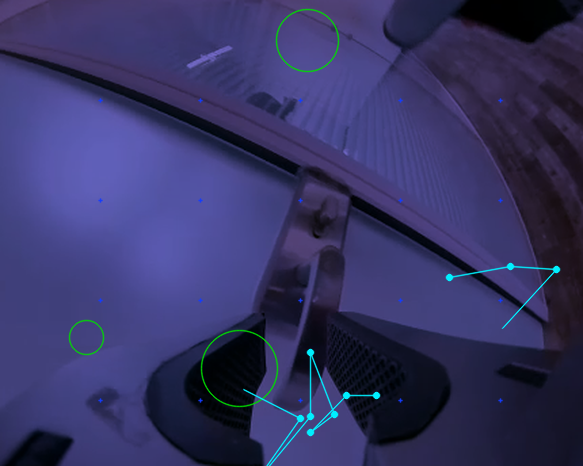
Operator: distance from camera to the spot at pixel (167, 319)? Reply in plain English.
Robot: Looking through the camera, the spot at pixel (167, 319) is about 15.7 centimeters away.
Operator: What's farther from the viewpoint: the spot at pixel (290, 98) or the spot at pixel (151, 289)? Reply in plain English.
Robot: Of the spot at pixel (290, 98) and the spot at pixel (151, 289), the more distant from the viewpoint is the spot at pixel (290, 98).
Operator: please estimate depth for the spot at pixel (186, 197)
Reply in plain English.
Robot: From the lens, the spot at pixel (186, 197) is about 20.4 centimeters away.
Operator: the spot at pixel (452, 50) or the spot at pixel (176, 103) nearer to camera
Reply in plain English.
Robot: Looking at the spot at pixel (452, 50) and the spot at pixel (176, 103), what sits nearer the lens is the spot at pixel (176, 103).
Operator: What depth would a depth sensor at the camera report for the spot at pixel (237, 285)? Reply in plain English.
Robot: The distance from the camera to the spot at pixel (237, 285) is 19.1 centimeters.
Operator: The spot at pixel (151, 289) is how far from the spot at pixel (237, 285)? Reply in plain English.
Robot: Going straight from the spot at pixel (237, 285) to the spot at pixel (151, 289) covers 7.9 centimeters.
